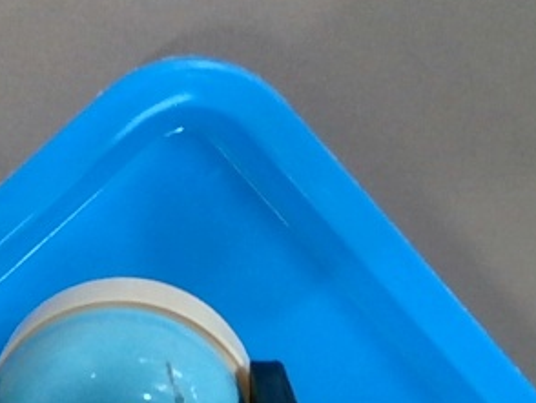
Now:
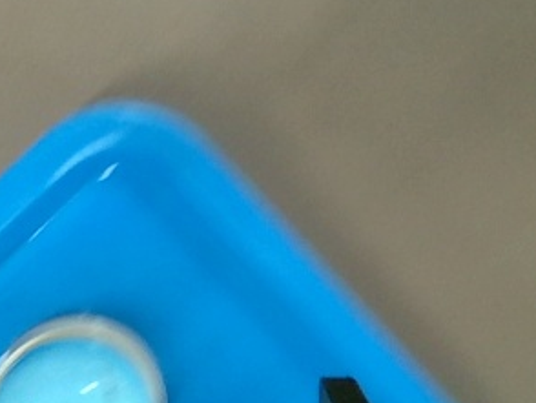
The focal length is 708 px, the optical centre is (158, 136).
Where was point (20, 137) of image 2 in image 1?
[81, 88]
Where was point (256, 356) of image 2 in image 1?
[326, 327]
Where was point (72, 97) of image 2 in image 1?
[136, 46]
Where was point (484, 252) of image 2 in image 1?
out of view
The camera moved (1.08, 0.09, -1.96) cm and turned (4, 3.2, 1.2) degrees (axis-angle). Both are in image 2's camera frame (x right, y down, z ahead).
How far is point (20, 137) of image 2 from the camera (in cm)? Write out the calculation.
In image 1: (81, 88)
Lens distortion: small
Without the rotation = (81, 88) rotated by (-4, -3.2, -1.2) degrees = (40, 139)
Disparity in x = 40 − 20 = 20 px
Pixels from centre = 40 − 158 = -118 px
Depth = (focal length × move right − pixels from centre × move ahead) ÷ disparity = (708 × 1.08 − (-118) × (-1.96)) ÷ 20 = (764.64 − 231.28) ÷ 20 = 533.36 ÷ 20 = 26.7 cm
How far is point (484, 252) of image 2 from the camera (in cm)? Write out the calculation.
In image 1: out of view, so can't triangulate
Estimated depth ≈ 27.9 cm
